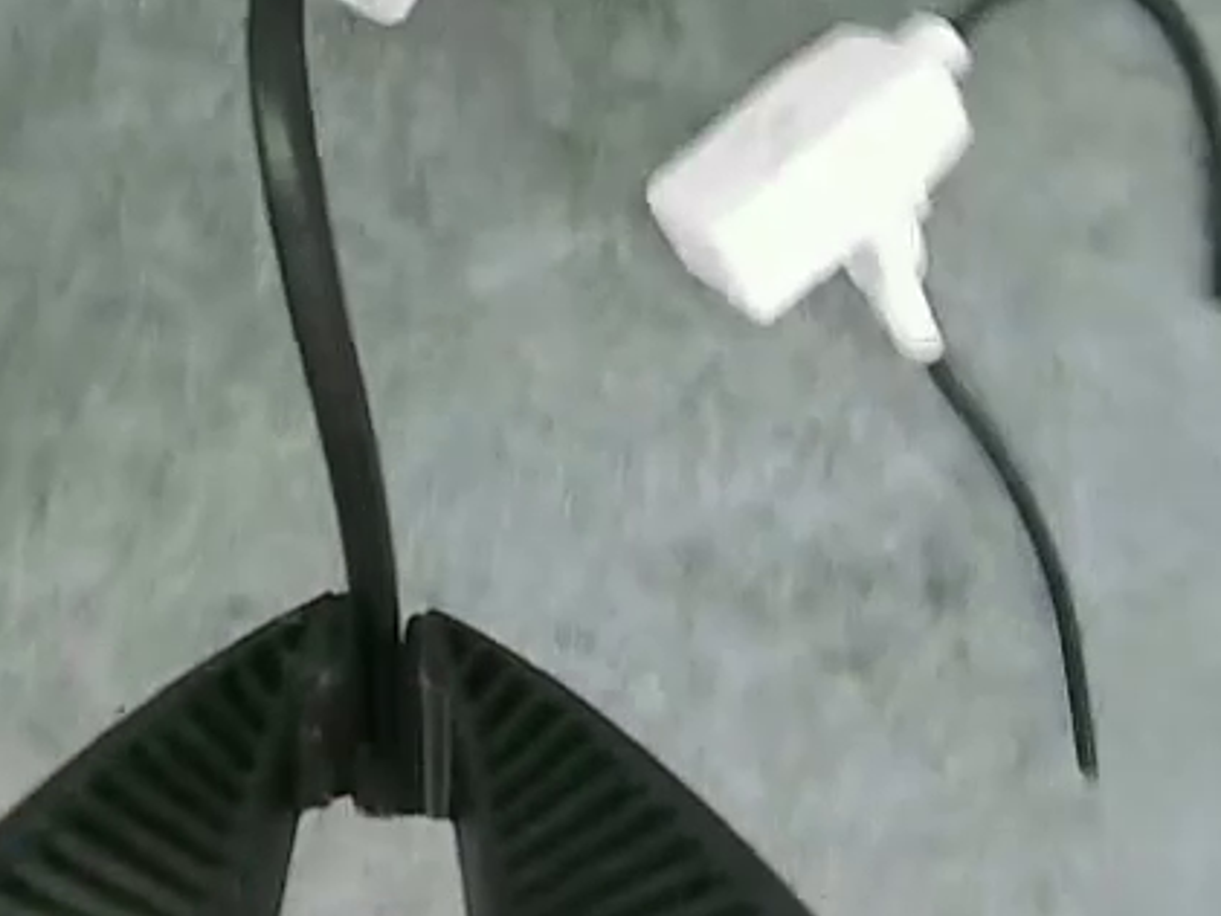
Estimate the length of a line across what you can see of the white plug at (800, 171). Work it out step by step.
Actual size ≈ 4.6 cm
Opposite edges: (675, 154), (931, 189)
Size in pixels = √((931 - 675)² + (189 - 154)²) = 258 px
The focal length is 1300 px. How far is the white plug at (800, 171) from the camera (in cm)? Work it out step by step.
Distance from the camera = focal length × actual size / size in pixels = 1300 × 4.6 / 258 = 23.2 cm
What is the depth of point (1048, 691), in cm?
31.5
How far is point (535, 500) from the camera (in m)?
0.260
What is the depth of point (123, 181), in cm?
21.9
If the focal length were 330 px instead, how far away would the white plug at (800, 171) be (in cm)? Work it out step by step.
Distance from the camera = focal length × actual size / size in pixels = 330 × 4.6 / 258 = 5.9 cm
